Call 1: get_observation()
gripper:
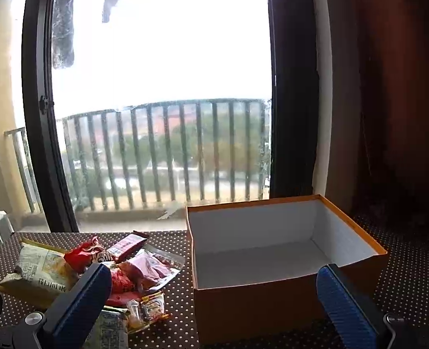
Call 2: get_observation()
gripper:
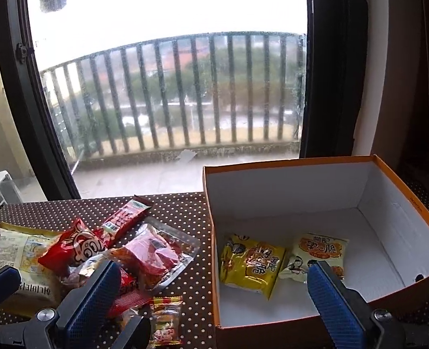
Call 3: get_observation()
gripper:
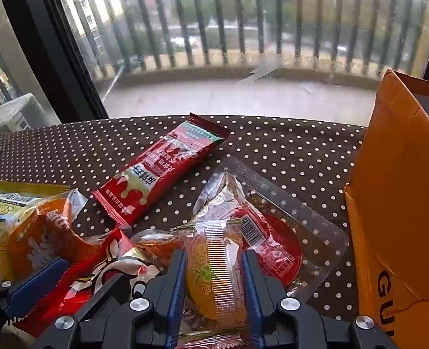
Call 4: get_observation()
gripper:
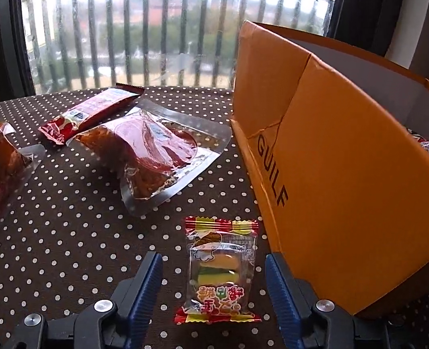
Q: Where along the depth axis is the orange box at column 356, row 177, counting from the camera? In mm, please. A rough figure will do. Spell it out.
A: eighty millimetres
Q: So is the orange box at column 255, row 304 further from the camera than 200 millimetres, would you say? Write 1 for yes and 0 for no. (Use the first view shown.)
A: 1
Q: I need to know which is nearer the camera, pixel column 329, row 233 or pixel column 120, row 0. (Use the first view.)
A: pixel column 329, row 233
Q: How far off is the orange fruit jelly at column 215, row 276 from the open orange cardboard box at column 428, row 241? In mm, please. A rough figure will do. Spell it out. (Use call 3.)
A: one hundred millimetres
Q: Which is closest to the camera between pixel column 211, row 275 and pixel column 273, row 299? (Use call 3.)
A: pixel column 273, row 299
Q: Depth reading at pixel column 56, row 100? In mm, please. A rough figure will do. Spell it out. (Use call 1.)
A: six hundred forty-nine millimetres
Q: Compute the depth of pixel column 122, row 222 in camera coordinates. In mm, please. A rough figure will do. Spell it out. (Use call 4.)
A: one hundred sixty-two millimetres
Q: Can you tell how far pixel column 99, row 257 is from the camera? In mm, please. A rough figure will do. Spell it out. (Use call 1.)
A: four hundred millimetres
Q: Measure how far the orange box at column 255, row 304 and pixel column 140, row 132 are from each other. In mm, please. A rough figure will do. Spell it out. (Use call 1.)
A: five hundred ninety-five millimetres
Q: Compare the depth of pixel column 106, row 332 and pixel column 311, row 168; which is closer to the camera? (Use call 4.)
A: pixel column 106, row 332
